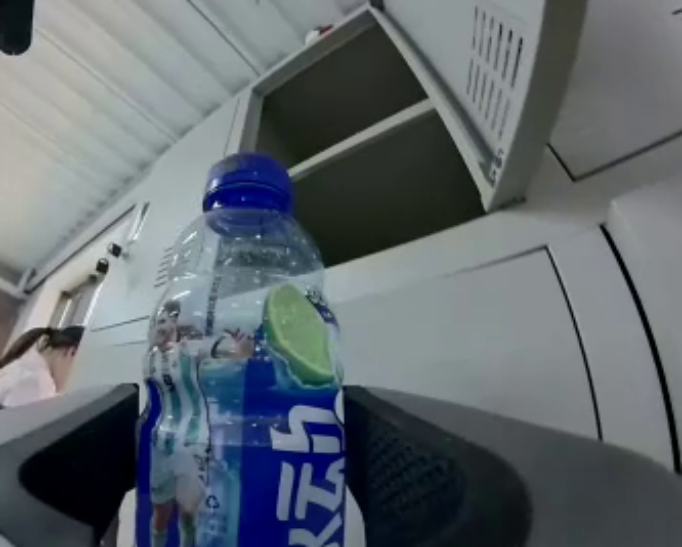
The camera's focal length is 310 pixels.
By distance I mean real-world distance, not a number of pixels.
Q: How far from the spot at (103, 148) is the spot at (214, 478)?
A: around 93.8 inches
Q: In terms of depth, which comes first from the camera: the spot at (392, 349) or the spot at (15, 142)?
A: the spot at (392, 349)
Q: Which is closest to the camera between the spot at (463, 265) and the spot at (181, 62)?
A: the spot at (463, 265)
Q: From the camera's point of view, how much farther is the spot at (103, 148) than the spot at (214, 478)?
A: around 60.3 inches
